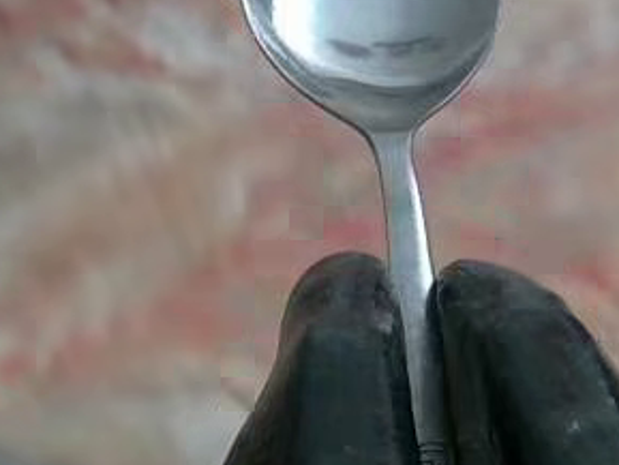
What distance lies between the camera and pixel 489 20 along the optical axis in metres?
0.14

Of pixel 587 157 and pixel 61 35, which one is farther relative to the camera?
pixel 61 35

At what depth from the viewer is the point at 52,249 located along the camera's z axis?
35.1 cm

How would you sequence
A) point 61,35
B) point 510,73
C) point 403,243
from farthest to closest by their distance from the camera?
point 61,35 > point 510,73 > point 403,243

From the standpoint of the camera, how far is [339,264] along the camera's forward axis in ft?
0.31

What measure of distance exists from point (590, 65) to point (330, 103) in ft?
1.22

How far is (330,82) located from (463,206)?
22.6 cm

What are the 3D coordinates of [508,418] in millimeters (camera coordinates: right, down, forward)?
(15, 15, 67)

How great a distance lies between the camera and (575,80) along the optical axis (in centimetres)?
45.0

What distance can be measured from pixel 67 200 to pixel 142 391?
0.14 m

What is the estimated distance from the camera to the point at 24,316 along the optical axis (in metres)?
0.31

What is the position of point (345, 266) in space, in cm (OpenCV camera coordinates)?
(0.4, 0.4, 9.3)

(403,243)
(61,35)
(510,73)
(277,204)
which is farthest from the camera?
(61,35)

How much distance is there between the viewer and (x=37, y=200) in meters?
0.39

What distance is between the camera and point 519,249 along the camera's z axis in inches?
12.62

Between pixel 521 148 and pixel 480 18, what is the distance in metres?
0.26

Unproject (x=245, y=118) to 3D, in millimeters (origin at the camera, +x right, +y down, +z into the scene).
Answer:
(-33, -58, 443)

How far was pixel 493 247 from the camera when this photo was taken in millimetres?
322

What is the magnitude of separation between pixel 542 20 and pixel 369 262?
18.84 inches

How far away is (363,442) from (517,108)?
38.6cm

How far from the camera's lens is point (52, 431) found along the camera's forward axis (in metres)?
0.26

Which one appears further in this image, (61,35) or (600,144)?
(61,35)
